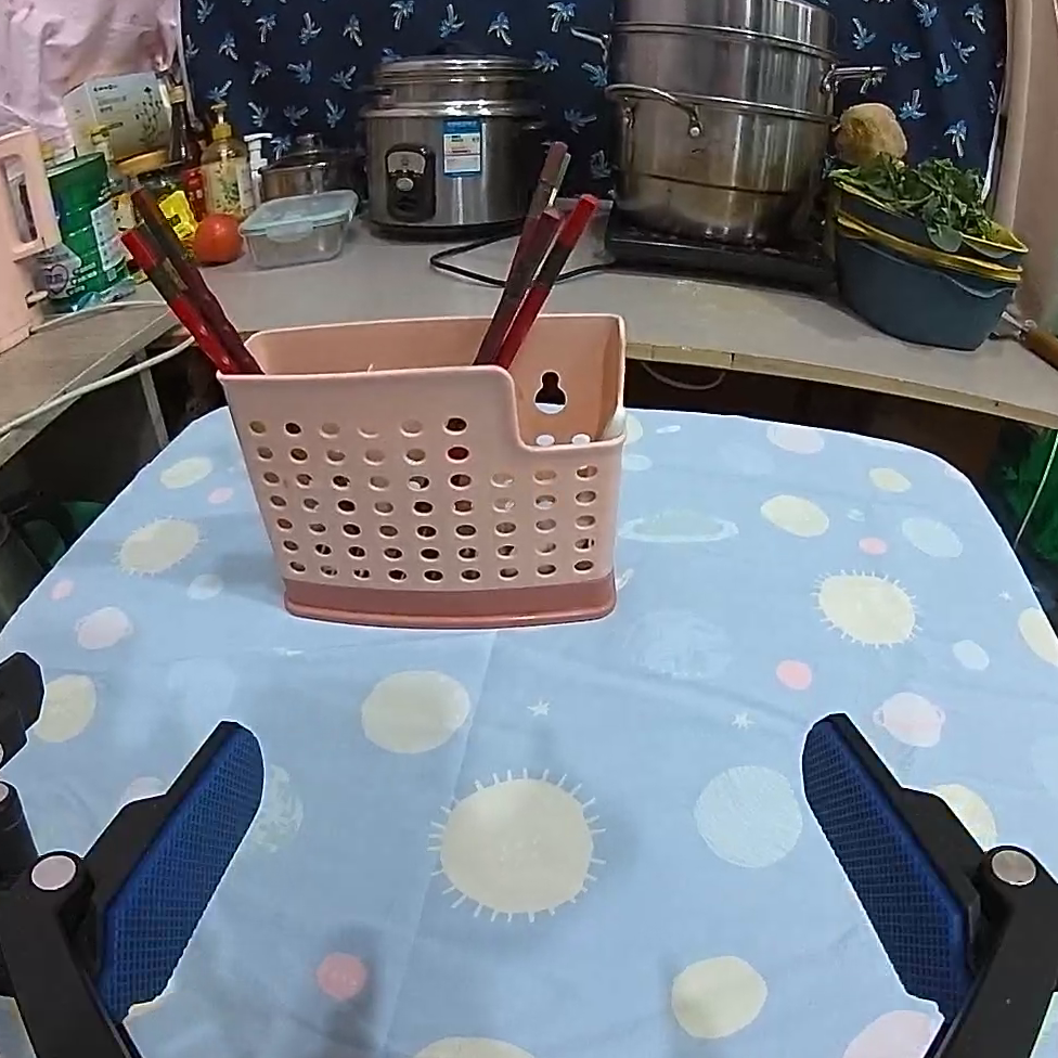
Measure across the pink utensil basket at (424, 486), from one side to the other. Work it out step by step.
True span: about 16.0 cm
Edge pixels: (422, 319), (431, 627)
Apparent span = sqrt((431 - 422)^2 + (627 - 319)^2) = 308 px
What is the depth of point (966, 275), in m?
0.544
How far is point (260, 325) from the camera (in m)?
0.620
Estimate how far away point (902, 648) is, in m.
0.329
